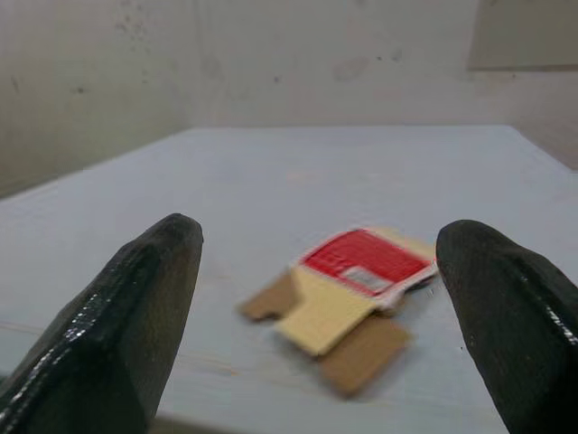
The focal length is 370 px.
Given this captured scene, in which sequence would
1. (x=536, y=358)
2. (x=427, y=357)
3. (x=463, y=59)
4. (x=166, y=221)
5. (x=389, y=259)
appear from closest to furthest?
(x=536, y=358), (x=166, y=221), (x=427, y=357), (x=389, y=259), (x=463, y=59)

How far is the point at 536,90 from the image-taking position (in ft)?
2.777

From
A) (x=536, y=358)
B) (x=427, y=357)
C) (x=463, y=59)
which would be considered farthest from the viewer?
(x=463, y=59)

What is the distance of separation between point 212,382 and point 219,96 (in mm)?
856

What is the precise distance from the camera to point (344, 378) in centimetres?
20.1

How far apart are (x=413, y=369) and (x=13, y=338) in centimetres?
26.0

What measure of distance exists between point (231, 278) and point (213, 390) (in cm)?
11.2

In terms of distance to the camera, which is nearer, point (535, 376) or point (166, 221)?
point (535, 376)

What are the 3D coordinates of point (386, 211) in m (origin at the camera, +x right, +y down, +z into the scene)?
(0.114, -0.001, 0.418)

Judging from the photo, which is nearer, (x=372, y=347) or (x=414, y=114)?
(x=372, y=347)

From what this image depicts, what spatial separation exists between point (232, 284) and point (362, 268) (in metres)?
0.105

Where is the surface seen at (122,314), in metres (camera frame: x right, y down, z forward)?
(-0.027, 0.017, 0.061)

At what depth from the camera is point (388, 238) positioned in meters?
0.338

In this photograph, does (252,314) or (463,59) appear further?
(463,59)

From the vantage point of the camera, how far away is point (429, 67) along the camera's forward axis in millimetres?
853

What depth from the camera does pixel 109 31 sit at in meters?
0.948

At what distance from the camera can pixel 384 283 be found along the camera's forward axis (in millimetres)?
266

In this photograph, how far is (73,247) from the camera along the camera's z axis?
0.368 m

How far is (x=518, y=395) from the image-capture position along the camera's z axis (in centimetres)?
6.8

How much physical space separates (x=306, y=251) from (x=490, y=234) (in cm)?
25.6

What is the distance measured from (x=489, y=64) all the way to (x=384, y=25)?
0.259 metres

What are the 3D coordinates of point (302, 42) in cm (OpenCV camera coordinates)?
(4.0, -40.5, 87.0)

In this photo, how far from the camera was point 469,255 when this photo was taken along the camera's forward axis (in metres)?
0.086
